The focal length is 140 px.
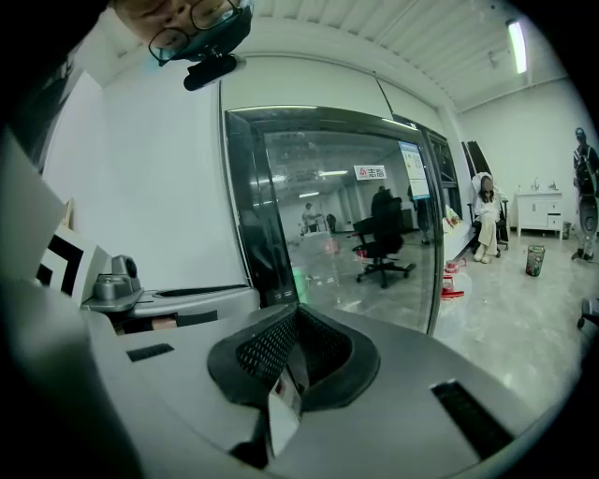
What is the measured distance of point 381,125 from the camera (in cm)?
19.0

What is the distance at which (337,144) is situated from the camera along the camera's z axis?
170mm

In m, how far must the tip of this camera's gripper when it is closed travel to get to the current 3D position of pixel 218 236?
0.686

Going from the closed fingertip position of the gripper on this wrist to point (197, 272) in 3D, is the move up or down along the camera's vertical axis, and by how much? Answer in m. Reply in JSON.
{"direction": "down", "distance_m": 0.134}

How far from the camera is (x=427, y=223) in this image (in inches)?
9.33

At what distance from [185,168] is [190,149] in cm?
12.0

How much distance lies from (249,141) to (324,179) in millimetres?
100

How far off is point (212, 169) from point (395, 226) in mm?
821

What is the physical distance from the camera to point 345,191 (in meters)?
0.179

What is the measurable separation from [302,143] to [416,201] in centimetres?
23.6

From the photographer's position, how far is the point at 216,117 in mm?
730

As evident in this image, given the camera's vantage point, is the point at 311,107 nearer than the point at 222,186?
Yes

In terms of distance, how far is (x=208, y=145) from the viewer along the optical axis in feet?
2.017

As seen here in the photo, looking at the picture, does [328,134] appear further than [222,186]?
No

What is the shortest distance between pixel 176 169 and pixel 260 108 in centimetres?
78.7

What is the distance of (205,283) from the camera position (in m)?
0.646

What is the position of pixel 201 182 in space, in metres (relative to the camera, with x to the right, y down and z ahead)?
(-0.511, -0.282, 0.622)

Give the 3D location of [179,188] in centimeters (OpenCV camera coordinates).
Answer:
(-63.8, -25.8, 59.2)

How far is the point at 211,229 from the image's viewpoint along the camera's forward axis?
0.648 meters

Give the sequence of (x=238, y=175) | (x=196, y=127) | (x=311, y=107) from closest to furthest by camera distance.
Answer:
(x=238, y=175) < (x=311, y=107) < (x=196, y=127)

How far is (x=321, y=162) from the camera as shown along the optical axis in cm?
16.5

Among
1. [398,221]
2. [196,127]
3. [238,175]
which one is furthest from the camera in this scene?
[196,127]

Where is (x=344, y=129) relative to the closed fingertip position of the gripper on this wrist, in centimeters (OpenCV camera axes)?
(7.2, -21.0, 6.5)

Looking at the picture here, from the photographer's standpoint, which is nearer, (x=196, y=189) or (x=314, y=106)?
(x=314, y=106)

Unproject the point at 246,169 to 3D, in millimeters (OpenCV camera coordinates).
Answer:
(-57, -71, 136)

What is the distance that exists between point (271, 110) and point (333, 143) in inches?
3.63

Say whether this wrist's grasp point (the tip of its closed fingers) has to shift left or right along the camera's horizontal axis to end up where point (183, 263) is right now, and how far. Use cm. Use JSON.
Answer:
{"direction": "left", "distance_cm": 60.2}
